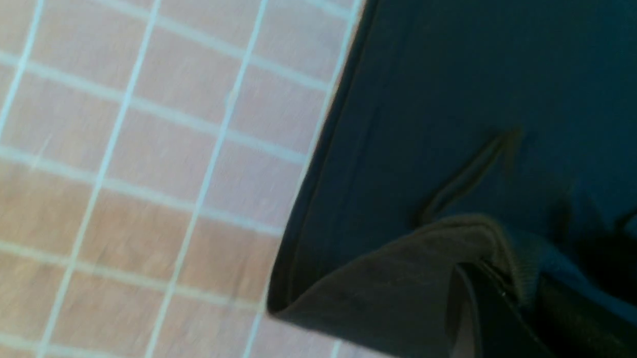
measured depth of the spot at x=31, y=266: 218 millimetres.
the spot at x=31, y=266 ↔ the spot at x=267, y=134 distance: 129 millimetres.
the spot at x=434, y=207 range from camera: 267 millimetres.
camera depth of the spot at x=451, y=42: 268 millimetres.
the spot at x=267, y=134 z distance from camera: 246 millimetres.
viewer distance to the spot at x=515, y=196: 277 millimetres.
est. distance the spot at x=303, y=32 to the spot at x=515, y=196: 156 millimetres.
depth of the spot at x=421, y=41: 264 millimetres.
